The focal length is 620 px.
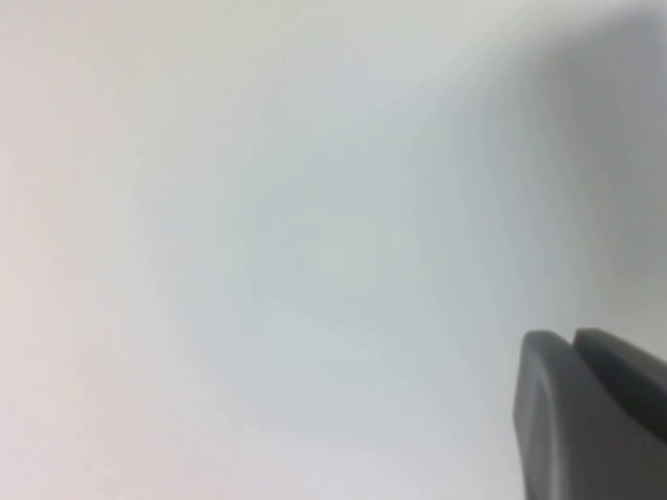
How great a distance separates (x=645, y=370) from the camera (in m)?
0.097

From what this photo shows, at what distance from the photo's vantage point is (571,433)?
0.080 metres

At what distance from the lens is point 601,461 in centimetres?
7.2

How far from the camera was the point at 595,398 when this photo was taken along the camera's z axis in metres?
0.089

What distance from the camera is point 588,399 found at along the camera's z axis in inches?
3.49

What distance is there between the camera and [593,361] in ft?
0.337

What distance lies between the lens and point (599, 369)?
0.101m
